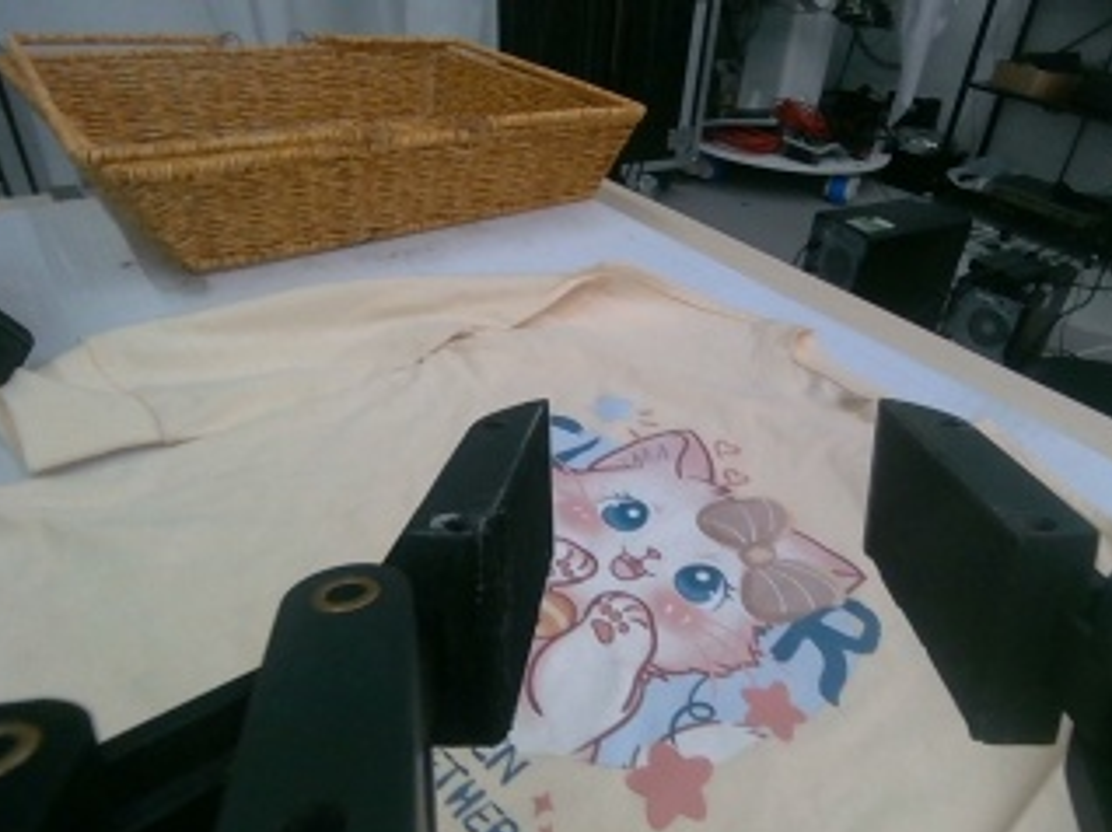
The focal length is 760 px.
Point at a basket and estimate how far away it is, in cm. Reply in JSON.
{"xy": [274, 152], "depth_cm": 45.2}
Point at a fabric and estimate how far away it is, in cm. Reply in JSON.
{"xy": [232, 435], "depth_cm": 35.5}
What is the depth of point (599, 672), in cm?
27.0
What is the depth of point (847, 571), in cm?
32.6
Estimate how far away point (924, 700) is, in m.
0.275
